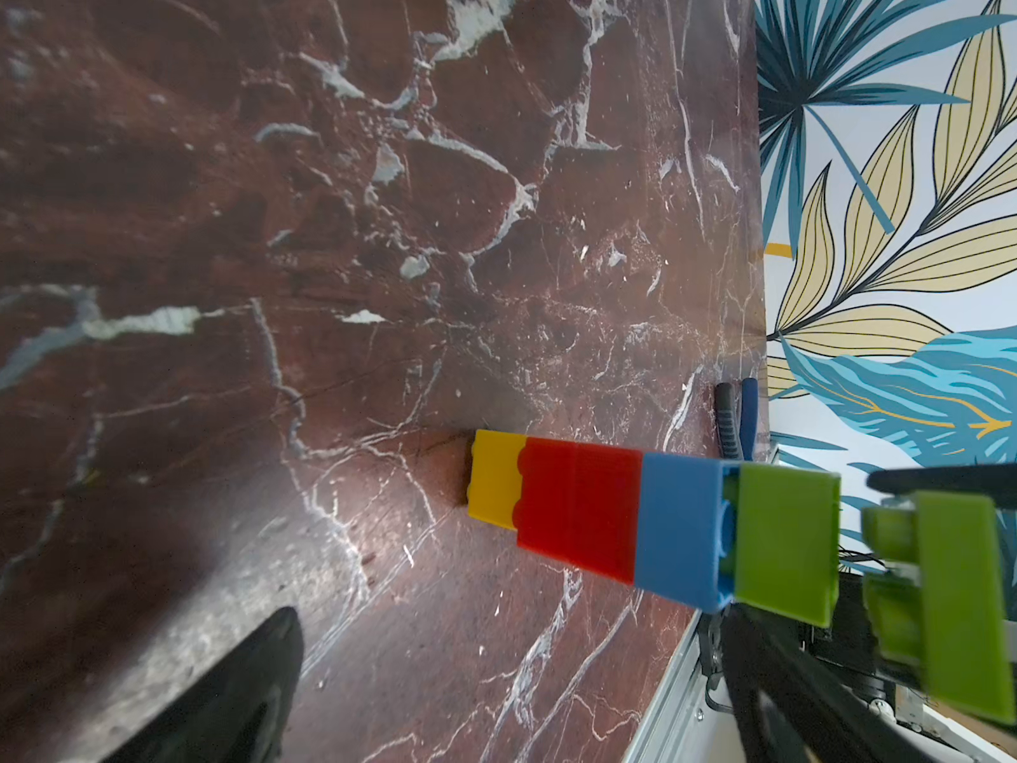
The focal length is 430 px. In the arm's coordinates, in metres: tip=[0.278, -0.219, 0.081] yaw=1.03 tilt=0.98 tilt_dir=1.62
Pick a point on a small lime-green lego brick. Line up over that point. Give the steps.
Small lime-green lego brick: pixel (787, 536)
Spot straight below the gripper: (353, 551)
Offset right in the image: about 0.042 m
Offset up in the image: about 0.016 m
Image right, in the arm's axes = (cos(yaw), sin(yaw)) = (cos(1.03), sin(1.03)) = (0.515, 0.857)
Image up, in the arm's axes = (-sin(yaw), cos(yaw)) = (-0.857, 0.515)
Move = offset right * image right + offset up * image up = 0.042 * (0.515, 0.857) + 0.016 * (-0.857, 0.515) = (0.008, 0.044) m
New position = tip + move = (0.278, -0.219) + (0.008, 0.044) = (0.286, -0.175) m
Length of the move = sqrt(0.008^2 + 0.044^2) = 0.045 m
Lined up before moving (within 0.02 m)? 0.045 >= 0.02, so no
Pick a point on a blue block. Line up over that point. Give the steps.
Blue block: pixel (685, 522)
Spot straight below the gripper: (353, 551)
Offset right in the image: about 0.028 m
Offset up in the image: about 0.019 m
Image right, in the arm's axes = (cos(yaw), sin(yaw)) = (cos(1.03), sin(1.03)) = (0.515, 0.857)
Image up, in the arm's axes = (-sin(yaw), cos(yaw)) = (-0.857, 0.515)
Move = offset right * image right + offset up * image up = 0.028 * (0.515, 0.857) + 0.019 * (-0.857, 0.515) = (-0.002, 0.034) m
New position = tip + move = (0.278, -0.219) + (-0.002, 0.034) = (0.276, -0.185) m
Length of the move = sqrt((-0.002)^2 + 0.034^2) = 0.034 m
Lined up before moving (within 0.02 m)? 0.034 >= 0.02, so no
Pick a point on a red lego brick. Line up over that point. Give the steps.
Red lego brick: pixel (579, 504)
Spot straight below the gripper: (353, 551)
Offset right in the image: about 0.030 m
Offset up in the image: about 0.018 m
Image right, in the arm's axes = (cos(yaw), sin(yaw)) = (cos(1.03), sin(1.03)) = (0.515, 0.857)
Image up, in the arm's axes = (-sin(yaw), cos(yaw)) = (-0.857, 0.515)
Move = offset right * image right + offset up * image up = 0.030 * (0.515, 0.857) + 0.018 * (-0.857, 0.515) = (0.000, 0.035) m
New position = tip + move = (0.278, -0.219) + (0.000, 0.035) = (0.278, -0.184) m
Length of the move = sqrt(0.000^2 + 0.035^2) = 0.035 m
Lined up before moving (within 0.02 m)? 0.035 >= 0.02, so no
